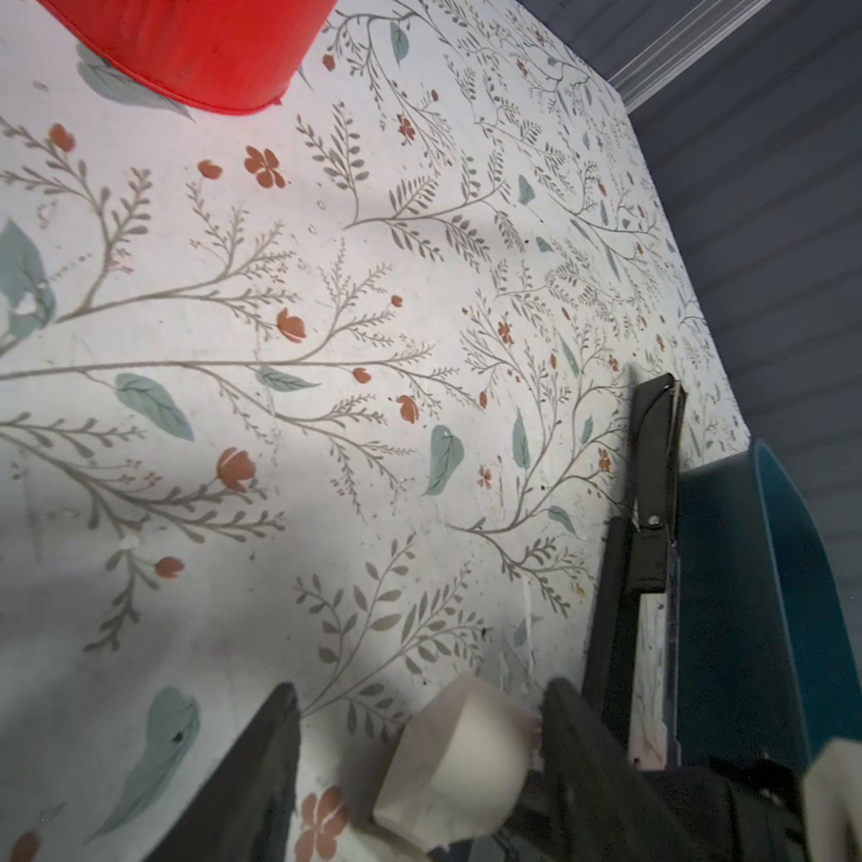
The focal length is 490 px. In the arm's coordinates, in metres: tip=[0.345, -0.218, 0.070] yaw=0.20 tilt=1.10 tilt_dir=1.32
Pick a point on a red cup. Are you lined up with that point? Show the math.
Red cup: at (215, 55)
Going straight down, the gripper lands at: (279, 706)
Error right in the picture ~ -0.060 m
Error up in the picture ~ 0.171 m
Picture right, in the arm's axes = (cos(yaw), sin(yaw)) = (cos(0.20), sin(0.20)) = (0.980, 0.199)
Picture up, in the arm's axes = (-sin(yaw), cos(yaw)) = (-0.199, 0.980)
Move = error right * picture right + error up * picture up = -0.060 * (0.980, 0.199) + 0.171 * (-0.199, 0.980) = (-0.093, 0.156) m
New position = tip + move = (0.345, -0.218) + (-0.093, 0.156) = (0.252, -0.062) m
Length of the move = sqrt((-0.093)**2 + 0.156**2) = 0.182 m
Lined up (within 0.02 m)? 0.182 >= 0.02, so no
